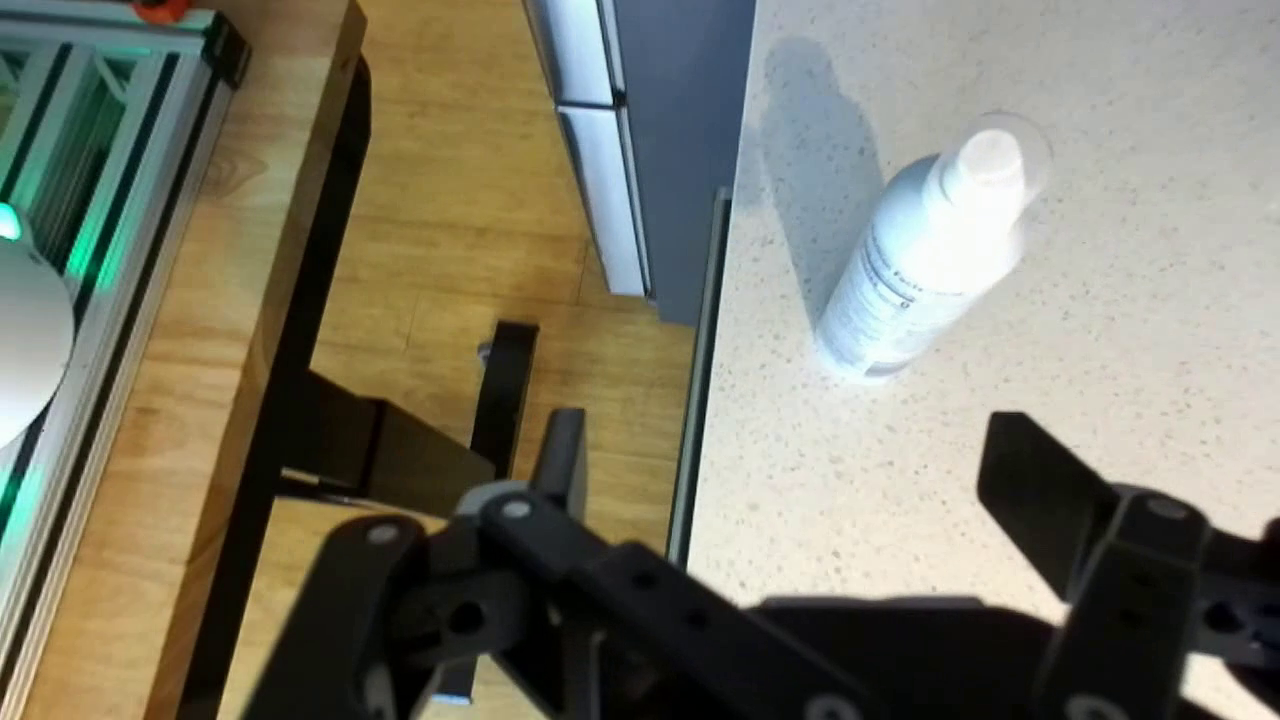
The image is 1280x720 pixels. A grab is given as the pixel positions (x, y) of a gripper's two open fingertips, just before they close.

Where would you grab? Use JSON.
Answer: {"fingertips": [[889, 163], [1034, 250]]}

